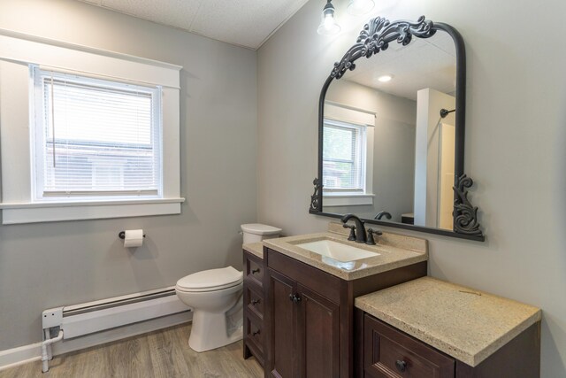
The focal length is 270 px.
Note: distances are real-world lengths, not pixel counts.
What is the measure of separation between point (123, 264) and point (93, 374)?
0.72 m

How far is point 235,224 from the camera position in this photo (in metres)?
2.58

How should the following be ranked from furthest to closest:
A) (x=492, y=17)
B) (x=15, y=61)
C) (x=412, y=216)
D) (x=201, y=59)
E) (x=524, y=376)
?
(x=201, y=59)
(x=15, y=61)
(x=412, y=216)
(x=492, y=17)
(x=524, y=376)

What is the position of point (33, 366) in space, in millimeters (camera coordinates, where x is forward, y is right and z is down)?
(1790, -1670, 1182)

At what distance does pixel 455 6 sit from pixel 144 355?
2.71 m

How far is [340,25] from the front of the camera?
1688 mm

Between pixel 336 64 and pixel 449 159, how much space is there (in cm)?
93

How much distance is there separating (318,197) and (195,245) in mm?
1235

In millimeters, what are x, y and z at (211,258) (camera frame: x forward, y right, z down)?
(2469, -656, 644)

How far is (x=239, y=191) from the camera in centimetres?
260

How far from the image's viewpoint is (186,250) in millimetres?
2355

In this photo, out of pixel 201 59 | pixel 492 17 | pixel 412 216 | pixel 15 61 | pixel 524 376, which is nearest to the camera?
pixel 524 376

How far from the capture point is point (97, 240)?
2033mm

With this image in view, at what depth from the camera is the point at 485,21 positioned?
1063 mm

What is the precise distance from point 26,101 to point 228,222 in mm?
1674

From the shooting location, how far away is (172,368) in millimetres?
1758

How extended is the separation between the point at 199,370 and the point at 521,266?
6.05 feet

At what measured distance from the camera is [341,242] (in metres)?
1.58

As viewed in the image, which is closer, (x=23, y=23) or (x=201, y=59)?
(x=23, y=23)

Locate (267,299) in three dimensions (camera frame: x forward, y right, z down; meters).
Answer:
(1.51, -0.09, 0.62)

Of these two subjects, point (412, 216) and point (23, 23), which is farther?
point (23, 23)

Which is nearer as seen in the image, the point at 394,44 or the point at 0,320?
the point at 394,44

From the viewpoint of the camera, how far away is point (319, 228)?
6.24 ft
